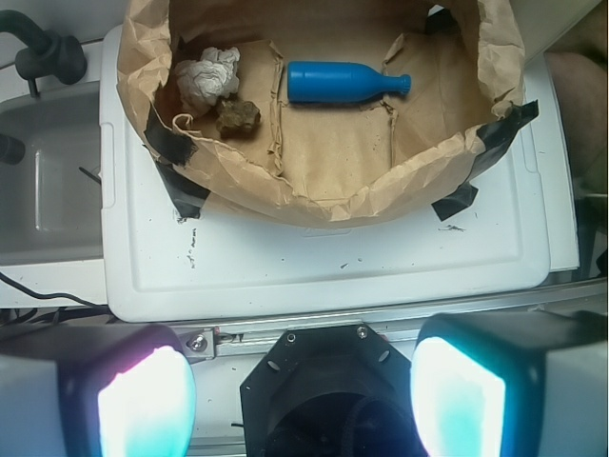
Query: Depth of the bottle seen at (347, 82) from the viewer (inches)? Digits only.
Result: 10
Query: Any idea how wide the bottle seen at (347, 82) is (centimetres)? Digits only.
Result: 4
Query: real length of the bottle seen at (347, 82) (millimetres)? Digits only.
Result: 110
